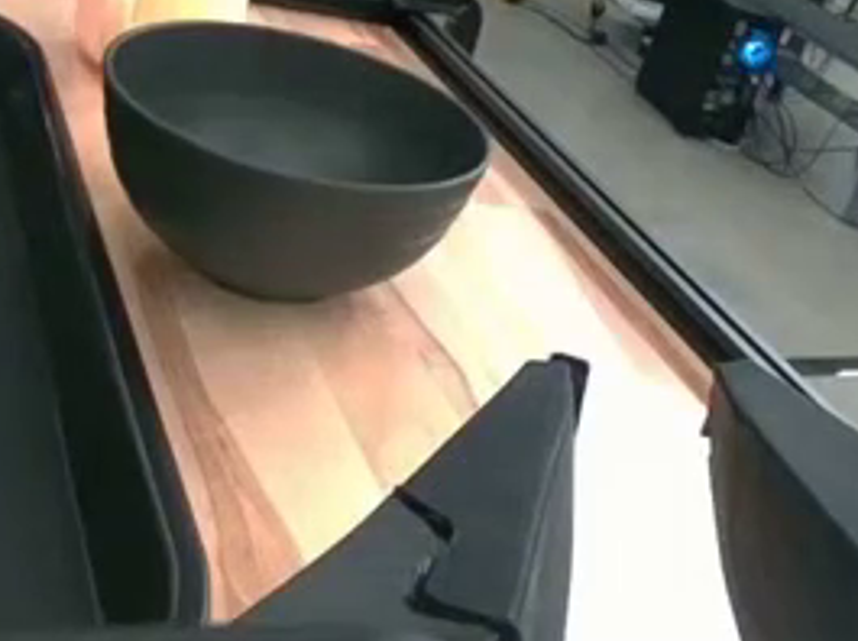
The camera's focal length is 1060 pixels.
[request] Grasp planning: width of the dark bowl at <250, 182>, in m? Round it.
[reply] 0.12 m
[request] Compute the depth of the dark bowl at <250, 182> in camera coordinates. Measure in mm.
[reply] 346 mm
